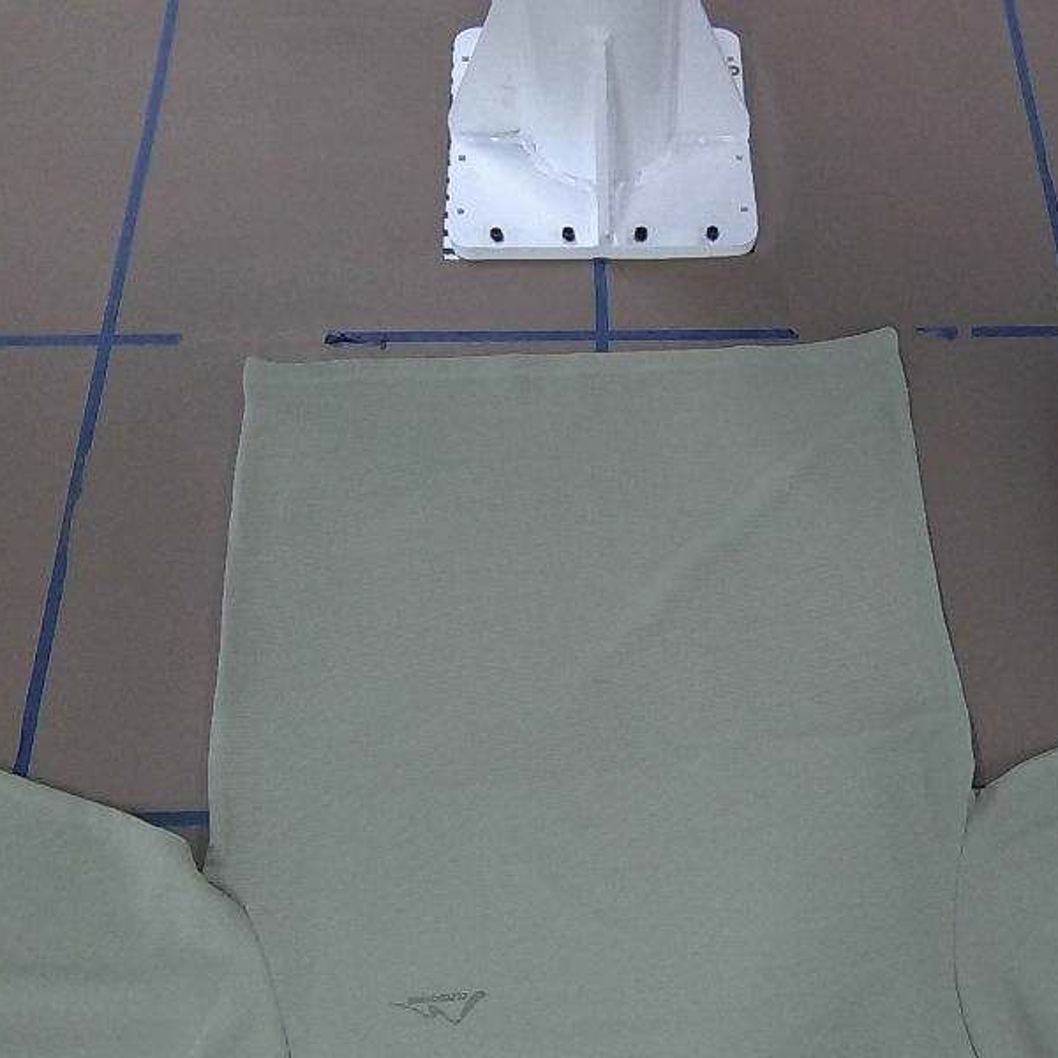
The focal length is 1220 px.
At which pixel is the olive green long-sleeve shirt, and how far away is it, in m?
(584, 861), 0.813 m
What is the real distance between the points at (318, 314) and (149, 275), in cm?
14.7
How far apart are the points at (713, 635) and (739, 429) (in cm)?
19.0
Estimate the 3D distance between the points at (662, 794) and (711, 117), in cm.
60.7
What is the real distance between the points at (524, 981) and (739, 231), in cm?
64.0
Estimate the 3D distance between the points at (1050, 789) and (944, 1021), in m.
0.179
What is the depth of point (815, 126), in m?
1.117
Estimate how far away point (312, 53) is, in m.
1.118
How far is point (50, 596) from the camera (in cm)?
88.1
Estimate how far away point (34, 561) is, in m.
0.886
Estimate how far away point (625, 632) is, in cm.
87.9
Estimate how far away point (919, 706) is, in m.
0.869
